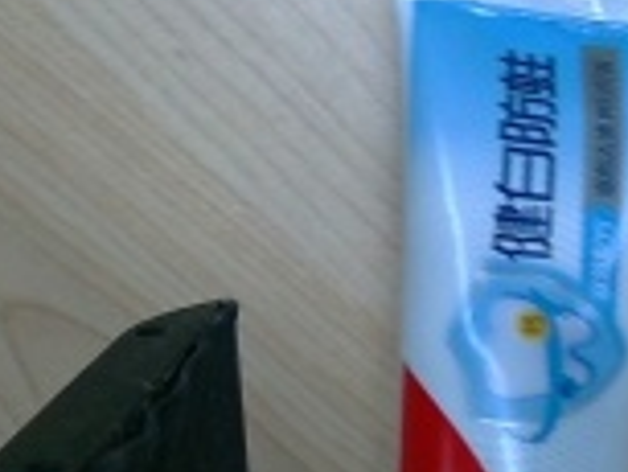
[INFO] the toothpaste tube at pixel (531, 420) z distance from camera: 14.2 cm
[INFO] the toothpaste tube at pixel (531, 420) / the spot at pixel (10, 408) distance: 10.0 cm
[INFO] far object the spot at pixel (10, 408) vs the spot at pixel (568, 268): the spot at pixel (10, 408)
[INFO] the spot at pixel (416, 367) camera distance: 15.0 cm
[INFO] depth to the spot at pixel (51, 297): 18.2 cm
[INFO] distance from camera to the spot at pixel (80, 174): 18.5 cm
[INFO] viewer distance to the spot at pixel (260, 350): 17.6 cm
